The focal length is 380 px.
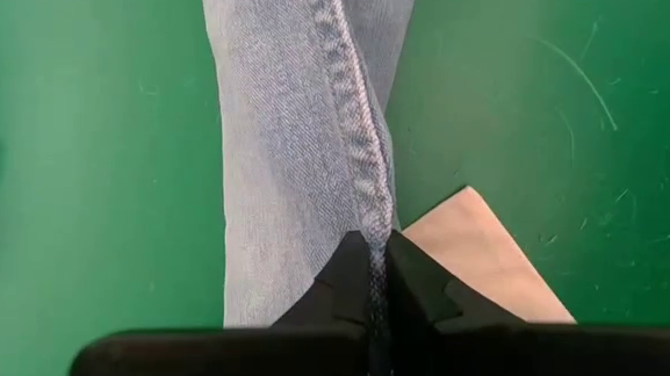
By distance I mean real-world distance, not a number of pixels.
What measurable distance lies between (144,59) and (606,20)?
25.8 centimetres

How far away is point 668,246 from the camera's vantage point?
0.661 ft

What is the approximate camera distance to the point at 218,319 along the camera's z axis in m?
0.225

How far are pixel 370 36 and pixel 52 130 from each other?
200 mm

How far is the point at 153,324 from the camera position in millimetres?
229

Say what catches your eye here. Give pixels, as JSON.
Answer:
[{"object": "shirt", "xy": [361, 197]}]

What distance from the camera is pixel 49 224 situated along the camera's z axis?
0.233m

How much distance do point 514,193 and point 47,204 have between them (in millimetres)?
280

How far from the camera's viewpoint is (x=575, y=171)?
0.203 metres

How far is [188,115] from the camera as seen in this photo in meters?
0.221

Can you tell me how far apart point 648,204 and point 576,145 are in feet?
0.165

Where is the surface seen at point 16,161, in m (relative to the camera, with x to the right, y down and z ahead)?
(-0.199, -0.016, 0.232)

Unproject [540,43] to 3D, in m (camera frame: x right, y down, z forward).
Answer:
(0.111, -0.078, 0.202)

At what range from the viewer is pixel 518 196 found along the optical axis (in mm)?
206

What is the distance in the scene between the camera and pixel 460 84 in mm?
207
